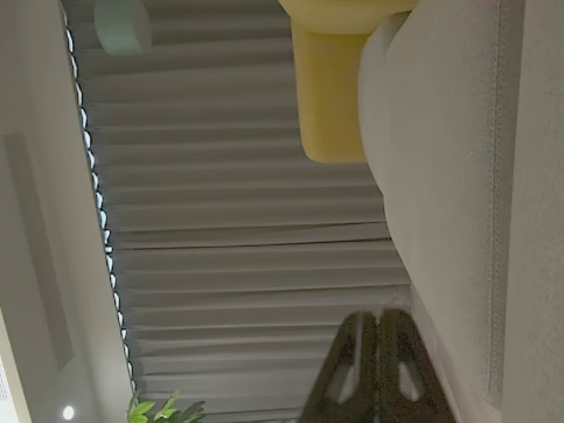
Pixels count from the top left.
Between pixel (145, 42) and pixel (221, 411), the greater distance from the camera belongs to pixel (221, 411).
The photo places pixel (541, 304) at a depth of 0.28m.
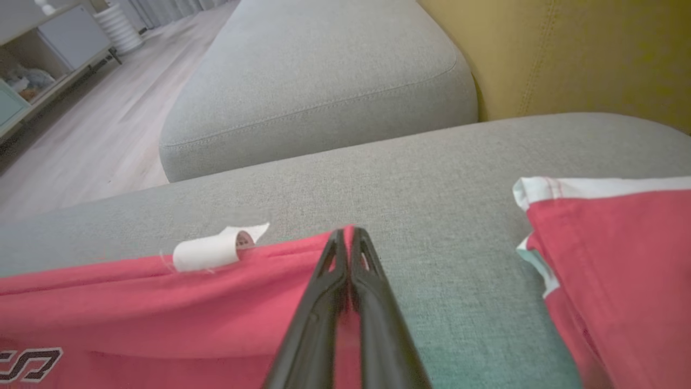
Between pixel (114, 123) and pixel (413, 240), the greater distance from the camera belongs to pixel (114, 123).
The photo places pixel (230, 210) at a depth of 0.23m.
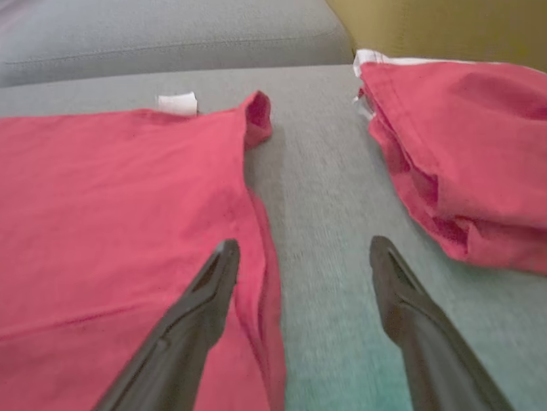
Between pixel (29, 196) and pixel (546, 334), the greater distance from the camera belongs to pixel (29, 196).
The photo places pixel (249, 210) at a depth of 0.16m.
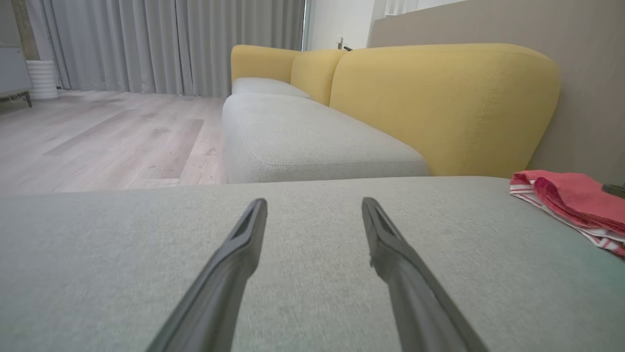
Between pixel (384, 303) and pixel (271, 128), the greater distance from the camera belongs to pixel (271, 128).
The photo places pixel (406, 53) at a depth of 0.91m.
